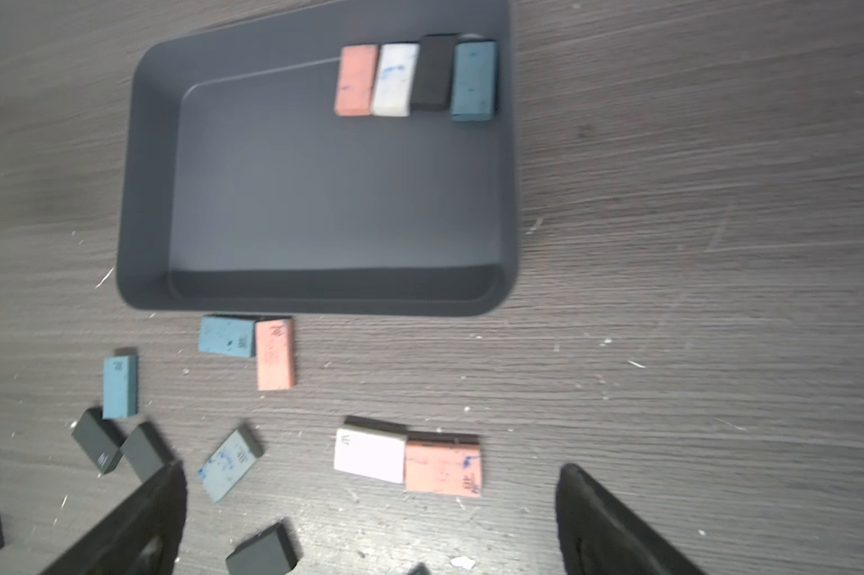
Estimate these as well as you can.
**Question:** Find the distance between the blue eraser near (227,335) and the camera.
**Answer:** roughly 0.275 m

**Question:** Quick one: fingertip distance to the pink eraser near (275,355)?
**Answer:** roughly 0.183 m

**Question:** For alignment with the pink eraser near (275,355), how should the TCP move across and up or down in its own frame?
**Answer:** left by 0.075 m, down by 0.082 m

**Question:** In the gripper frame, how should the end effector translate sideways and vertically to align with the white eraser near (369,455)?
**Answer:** left by 0.008 m, down by 0.118 m

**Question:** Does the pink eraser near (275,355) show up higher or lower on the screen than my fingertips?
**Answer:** higher

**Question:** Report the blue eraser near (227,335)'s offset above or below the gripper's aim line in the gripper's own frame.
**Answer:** down by 0.078 m

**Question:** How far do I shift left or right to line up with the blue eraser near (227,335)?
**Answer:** left by 0.113 m

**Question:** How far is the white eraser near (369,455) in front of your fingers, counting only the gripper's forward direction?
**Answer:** roughly 0.100 m

